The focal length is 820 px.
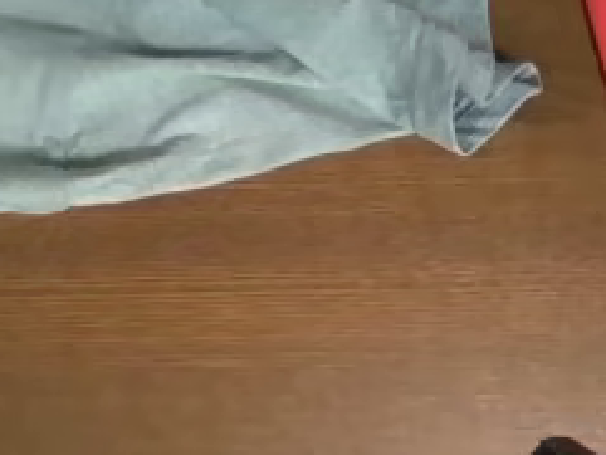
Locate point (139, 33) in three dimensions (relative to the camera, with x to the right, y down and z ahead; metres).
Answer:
(-0.075, -0.088, 0.362)

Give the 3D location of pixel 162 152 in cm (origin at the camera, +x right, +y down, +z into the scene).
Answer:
(-6.3, -3.4, 35.8)

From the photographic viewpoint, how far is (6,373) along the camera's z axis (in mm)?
342

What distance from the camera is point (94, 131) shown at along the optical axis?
355mm

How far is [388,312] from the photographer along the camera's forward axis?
0.366m

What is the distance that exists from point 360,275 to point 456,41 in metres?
0.117

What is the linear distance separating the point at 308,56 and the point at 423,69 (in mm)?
53

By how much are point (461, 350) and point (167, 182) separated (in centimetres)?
14.9

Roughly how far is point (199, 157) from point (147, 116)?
30 millimetres

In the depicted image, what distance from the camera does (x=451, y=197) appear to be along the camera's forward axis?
37.4 cm

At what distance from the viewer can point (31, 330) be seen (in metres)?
0.345

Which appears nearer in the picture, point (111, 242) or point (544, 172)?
point (111, 242)

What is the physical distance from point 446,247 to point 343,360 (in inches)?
2.68

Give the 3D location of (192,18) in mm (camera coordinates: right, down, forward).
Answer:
(-51, -95, 365)

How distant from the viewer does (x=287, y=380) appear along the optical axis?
357mm

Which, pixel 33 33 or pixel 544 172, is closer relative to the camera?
pixel 33 33

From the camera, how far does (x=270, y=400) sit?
356 millimetres

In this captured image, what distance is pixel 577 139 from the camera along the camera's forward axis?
15.13 inches

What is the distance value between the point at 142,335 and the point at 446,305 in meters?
0.134

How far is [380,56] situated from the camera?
0.374 m
